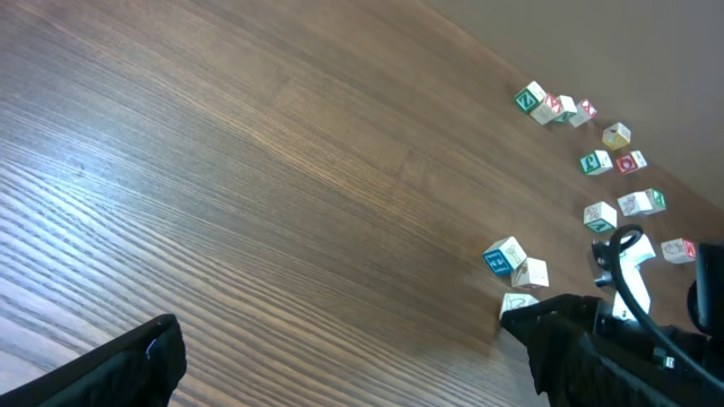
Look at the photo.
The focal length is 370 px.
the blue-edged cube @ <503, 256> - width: 4.0 cm
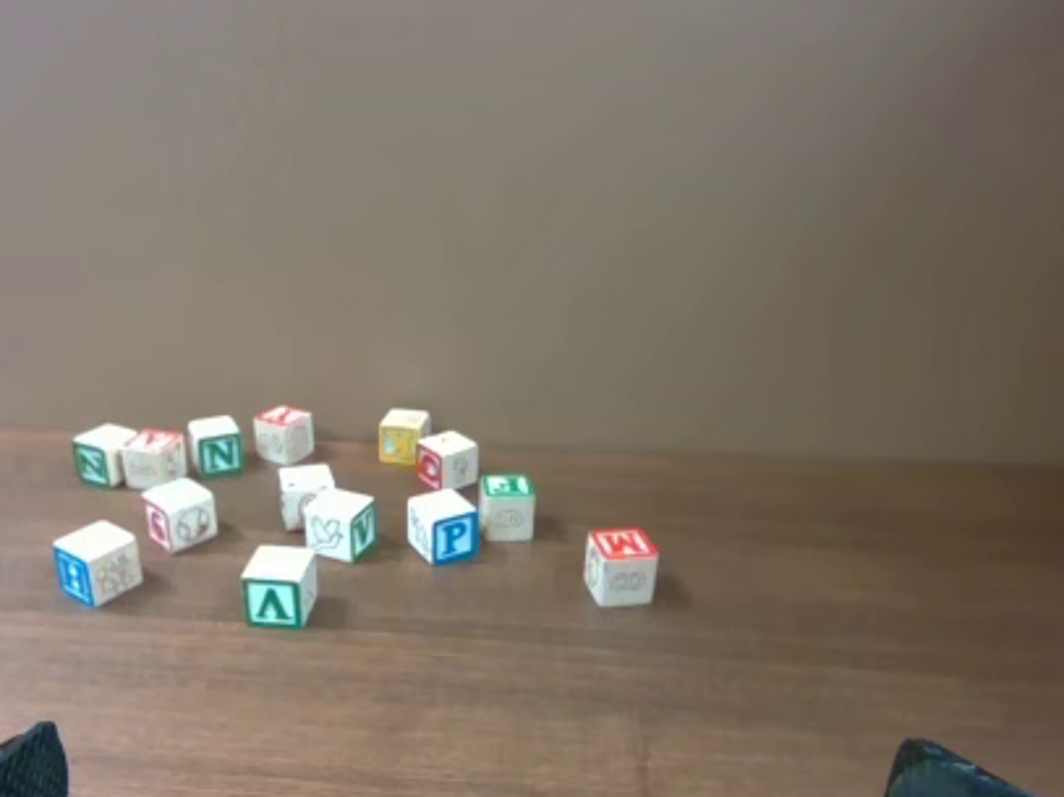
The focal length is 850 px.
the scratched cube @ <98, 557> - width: 4.3 cm
